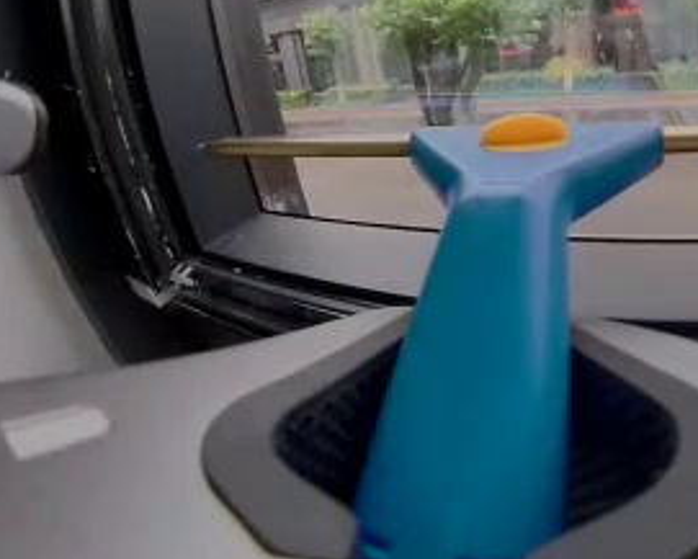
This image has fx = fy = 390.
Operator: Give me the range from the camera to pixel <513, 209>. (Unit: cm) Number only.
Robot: 8.0
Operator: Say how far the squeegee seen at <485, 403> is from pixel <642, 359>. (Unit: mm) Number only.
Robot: 30
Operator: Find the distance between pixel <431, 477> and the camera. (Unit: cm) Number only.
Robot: 6.9
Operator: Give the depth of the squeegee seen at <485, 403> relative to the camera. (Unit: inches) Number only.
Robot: 2.7
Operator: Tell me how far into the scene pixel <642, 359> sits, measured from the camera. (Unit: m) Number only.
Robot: 0.061
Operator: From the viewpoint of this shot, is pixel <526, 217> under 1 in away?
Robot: Nope
